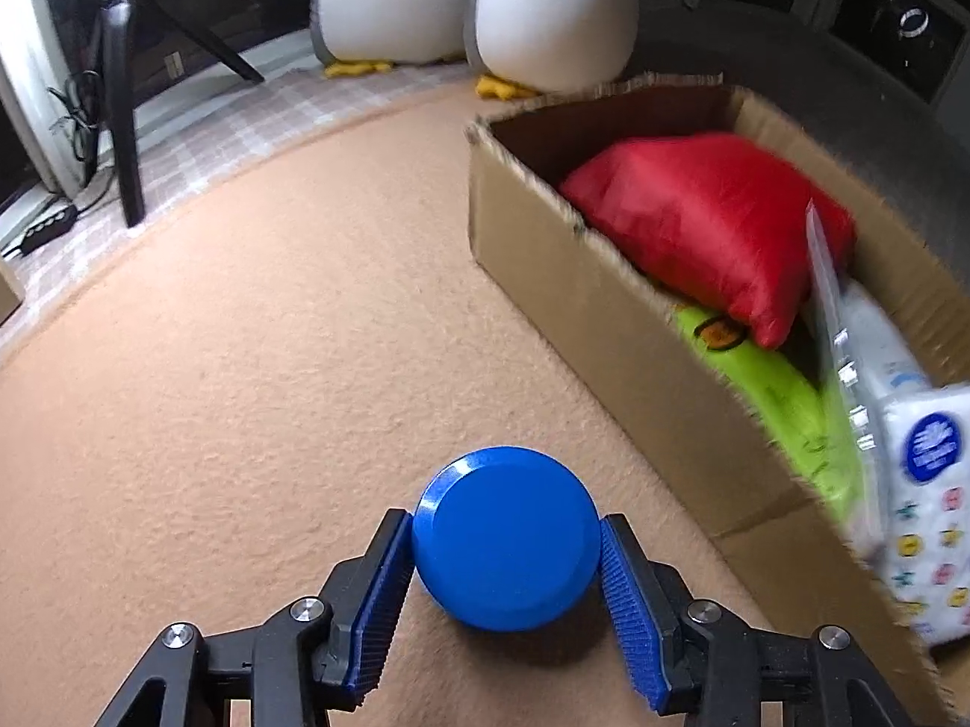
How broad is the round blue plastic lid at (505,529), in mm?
The round blue plastic lid at (505,529) is roughly 49 mm across.
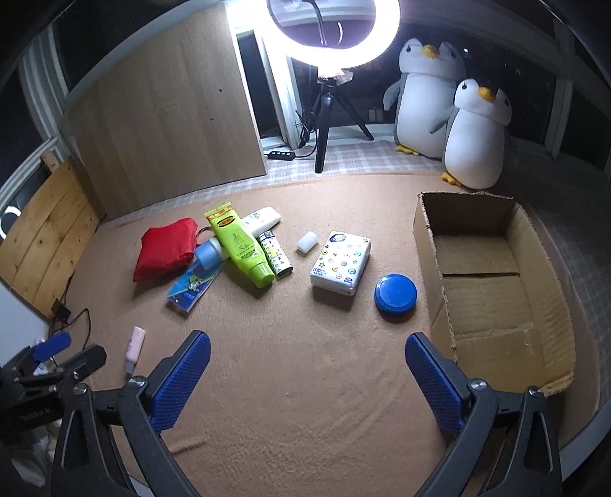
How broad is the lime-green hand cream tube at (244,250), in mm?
The lime-green hand cream tube at (244,250) is roughly 41 mm across.
